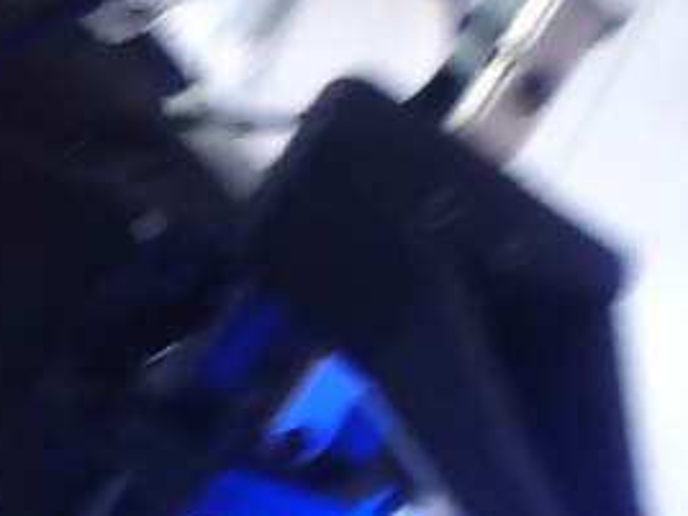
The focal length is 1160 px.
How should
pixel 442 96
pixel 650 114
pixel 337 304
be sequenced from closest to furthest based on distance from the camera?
pixel 337 304 → pixel 442 96 → pixel 650 114

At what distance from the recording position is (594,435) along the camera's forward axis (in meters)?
0.147

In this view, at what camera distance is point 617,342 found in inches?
6.39

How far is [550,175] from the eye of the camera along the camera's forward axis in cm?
55.3

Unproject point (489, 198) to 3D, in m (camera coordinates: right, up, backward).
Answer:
(0.019, 0.008, -0.153)

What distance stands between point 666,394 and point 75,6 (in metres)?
0.271

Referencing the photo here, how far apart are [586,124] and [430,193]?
0.410 metres

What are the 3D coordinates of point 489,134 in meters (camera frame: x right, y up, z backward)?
(0.020, 0.017, -0.161)

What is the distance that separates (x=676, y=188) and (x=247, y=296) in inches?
12.15

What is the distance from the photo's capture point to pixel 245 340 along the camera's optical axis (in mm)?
170

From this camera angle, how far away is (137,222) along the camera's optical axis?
16.8 centimetres

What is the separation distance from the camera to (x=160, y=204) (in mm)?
169

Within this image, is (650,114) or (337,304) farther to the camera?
(650,114)

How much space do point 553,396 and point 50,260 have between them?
7.2cm

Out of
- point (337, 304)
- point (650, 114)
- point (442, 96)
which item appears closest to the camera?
point (337, 304)

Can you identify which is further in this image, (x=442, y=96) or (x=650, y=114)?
(x=650, y=114)

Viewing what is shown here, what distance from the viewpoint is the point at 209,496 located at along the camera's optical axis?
17.1 centimetres

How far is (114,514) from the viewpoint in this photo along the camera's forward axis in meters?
0.176

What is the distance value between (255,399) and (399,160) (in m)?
0.045

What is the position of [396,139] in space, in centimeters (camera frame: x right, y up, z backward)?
(0.7, 1.4, -14.5)

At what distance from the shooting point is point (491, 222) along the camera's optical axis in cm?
15.4

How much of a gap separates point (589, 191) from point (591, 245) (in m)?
0.352
